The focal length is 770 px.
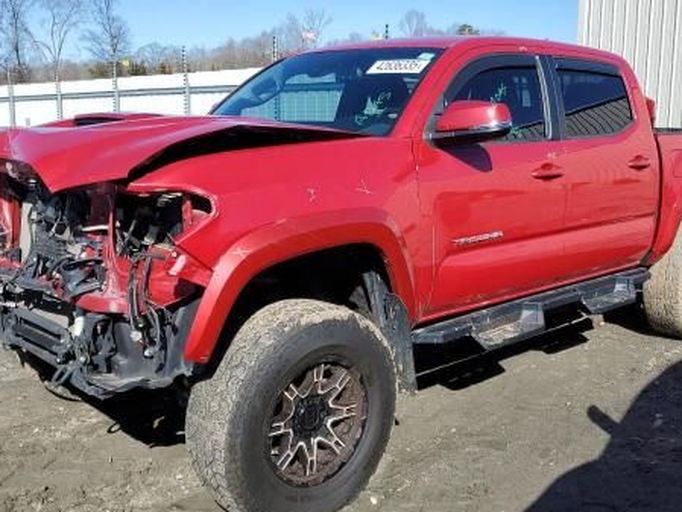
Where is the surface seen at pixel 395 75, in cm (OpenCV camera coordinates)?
(29, -94, 405)

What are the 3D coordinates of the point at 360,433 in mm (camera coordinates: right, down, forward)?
(90, 803, 3491)

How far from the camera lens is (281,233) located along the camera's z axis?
304 centimetres

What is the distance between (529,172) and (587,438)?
147cm

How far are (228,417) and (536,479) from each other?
1.58 metres

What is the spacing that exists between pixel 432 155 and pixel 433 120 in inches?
7.9

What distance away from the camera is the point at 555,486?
3556 millimetres

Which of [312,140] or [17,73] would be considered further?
[17,73]

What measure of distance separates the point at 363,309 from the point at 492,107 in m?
1.12

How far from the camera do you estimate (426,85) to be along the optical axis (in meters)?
3.84

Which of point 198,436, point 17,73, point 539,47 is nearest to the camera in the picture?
point 198,436

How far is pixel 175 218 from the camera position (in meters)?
3.11

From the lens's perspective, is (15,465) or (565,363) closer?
(15,465)

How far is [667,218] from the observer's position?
208 inches

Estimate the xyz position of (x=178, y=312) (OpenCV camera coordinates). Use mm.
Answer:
(-613, 214, 2985)

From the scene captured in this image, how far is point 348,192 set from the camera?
10.9ft

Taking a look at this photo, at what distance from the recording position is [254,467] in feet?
10.0

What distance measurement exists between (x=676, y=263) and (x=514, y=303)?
6.22 feet

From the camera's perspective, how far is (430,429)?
4286 mm

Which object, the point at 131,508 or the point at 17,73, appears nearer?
the point at 131,508

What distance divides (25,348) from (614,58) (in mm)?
4119

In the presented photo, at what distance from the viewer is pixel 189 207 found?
2964mm

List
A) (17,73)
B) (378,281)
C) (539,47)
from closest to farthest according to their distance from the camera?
(378,281)
(539,47)
(17,73)
